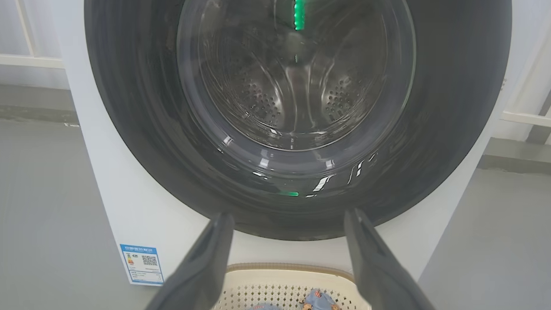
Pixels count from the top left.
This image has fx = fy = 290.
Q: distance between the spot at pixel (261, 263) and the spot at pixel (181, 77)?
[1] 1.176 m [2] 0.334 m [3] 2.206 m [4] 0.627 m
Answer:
[2]
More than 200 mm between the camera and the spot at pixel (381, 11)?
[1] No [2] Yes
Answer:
[2]
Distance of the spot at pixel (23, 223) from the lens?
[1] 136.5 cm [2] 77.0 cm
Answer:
[2]
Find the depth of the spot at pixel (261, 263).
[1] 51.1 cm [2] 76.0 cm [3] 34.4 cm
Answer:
[1]
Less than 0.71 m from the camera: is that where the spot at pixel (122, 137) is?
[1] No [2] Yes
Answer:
[2]
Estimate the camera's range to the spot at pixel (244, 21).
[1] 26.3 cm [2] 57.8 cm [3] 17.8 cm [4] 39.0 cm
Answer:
[4]
